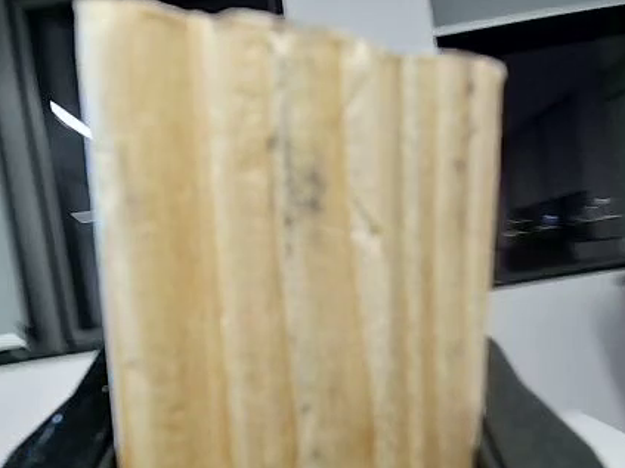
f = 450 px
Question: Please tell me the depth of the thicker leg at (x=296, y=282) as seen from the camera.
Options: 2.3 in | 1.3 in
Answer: 2.3 in

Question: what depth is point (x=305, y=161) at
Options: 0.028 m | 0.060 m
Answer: 0.060 m

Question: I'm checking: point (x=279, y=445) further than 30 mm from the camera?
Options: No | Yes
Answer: Yes

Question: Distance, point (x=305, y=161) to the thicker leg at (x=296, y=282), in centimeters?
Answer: 1.6 cm

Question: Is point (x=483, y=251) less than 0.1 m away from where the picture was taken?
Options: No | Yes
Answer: Yes

